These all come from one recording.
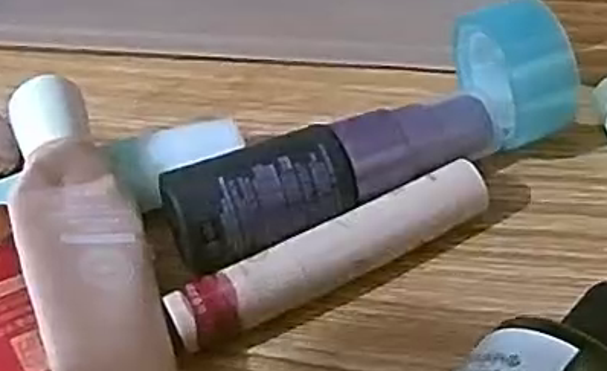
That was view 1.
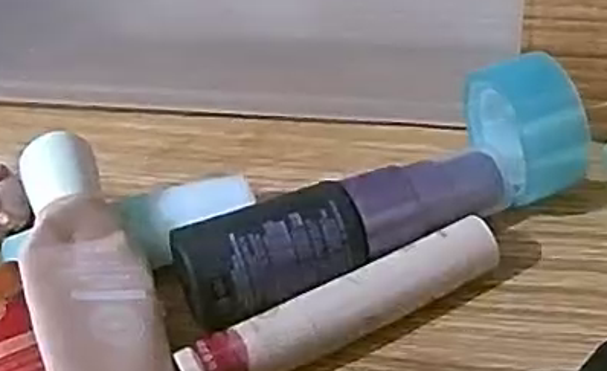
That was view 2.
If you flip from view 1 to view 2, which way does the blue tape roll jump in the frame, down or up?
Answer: down
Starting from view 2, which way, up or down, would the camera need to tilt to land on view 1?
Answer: down
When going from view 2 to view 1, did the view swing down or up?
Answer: down
